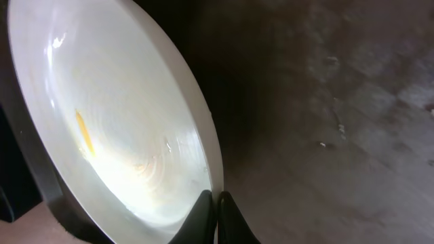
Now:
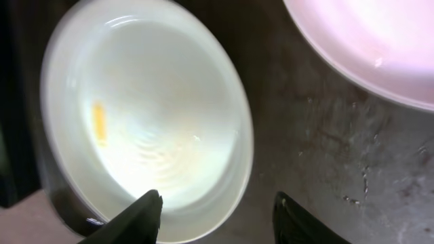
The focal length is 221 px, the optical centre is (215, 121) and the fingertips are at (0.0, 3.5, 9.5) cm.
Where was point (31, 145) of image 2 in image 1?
[22, 160]
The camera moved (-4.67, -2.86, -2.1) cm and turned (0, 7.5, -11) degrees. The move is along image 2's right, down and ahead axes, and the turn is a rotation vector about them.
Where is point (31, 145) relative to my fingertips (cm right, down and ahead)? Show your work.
In image 1: (22, 160)
Lens distortion: small
Corrected for the turn = (22, 160) rotated by (0, -7.5, 11) degrees = (-41, 120)
Parallax in x = -41 - 31 = -72 px
Pixels from centre = -41 - 215 = -256 px
Depth = (focal length × move right - pixels from centre × move ahead) / parallax = (221 × (-4.67) - (-256) × (-2.1)) / (-72) = (-1032.07 - 537.6) / (-72) = -1569.67 / (-72) = 21.8 cm
Right of the camera ≈ -18.4 cm
Down from the camera ≈ 2.4 cm
Offset = (right, down, depth) - fingertips = (-18.4, 2.4, 21.8) - (0.0, 3.5, 9.5) = (-18.4, -1.1, 12.3) cm
Would the fingertips close on that exact spot? no
